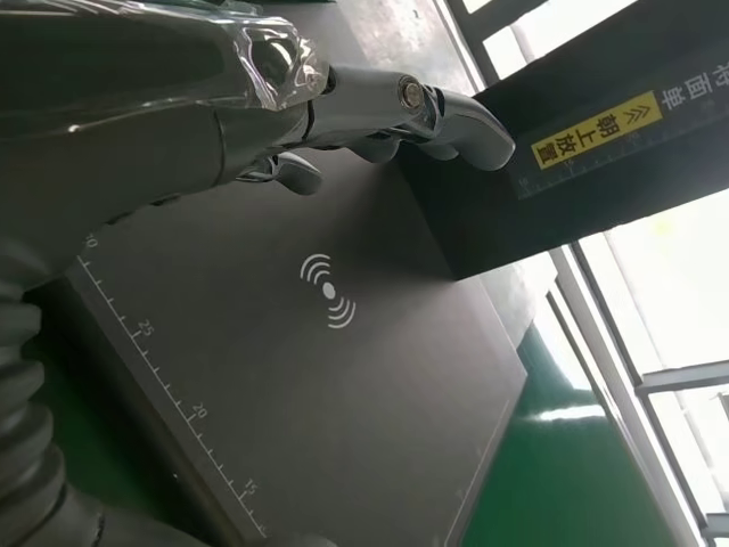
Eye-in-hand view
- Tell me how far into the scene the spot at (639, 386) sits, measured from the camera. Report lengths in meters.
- 2.872 m
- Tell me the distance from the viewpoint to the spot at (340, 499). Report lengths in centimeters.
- 28.7 cm
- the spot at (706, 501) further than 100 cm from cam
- yes
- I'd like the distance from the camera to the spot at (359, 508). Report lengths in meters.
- 0.296 m
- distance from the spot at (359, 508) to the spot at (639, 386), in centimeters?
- 310.6 cm
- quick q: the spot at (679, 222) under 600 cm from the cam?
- yes
